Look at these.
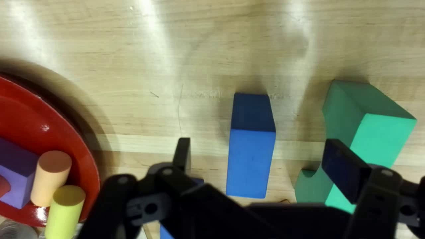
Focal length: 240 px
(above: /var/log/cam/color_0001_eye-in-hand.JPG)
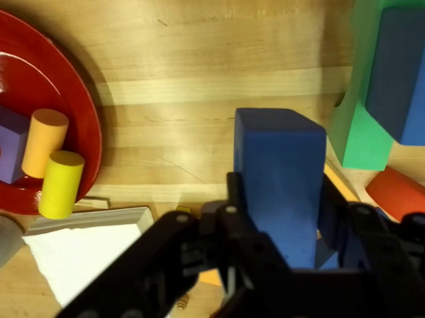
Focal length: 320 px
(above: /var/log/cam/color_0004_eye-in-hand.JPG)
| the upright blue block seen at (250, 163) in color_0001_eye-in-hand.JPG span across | 34 millimeters. |
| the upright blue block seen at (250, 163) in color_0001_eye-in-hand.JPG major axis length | 100 millimeters. |
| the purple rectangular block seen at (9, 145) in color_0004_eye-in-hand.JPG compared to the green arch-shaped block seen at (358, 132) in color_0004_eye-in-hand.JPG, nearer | The green arch-shaped block. |
